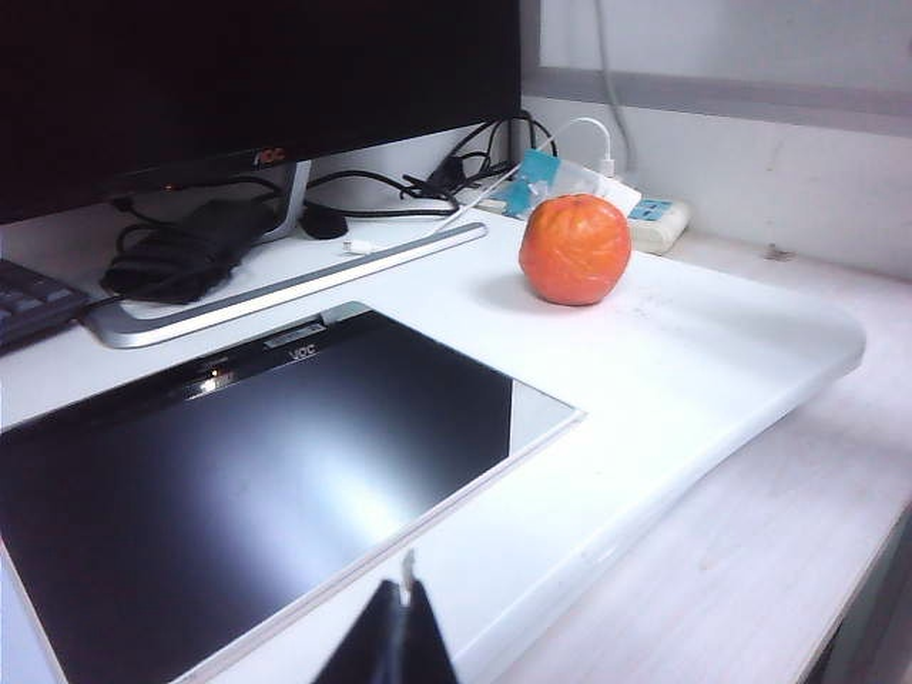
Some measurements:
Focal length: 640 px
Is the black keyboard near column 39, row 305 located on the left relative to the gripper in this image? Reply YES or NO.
YES.
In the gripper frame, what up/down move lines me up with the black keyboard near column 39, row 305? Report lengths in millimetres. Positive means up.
-97
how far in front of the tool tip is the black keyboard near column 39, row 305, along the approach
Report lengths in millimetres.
301
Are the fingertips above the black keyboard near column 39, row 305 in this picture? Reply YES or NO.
NO.
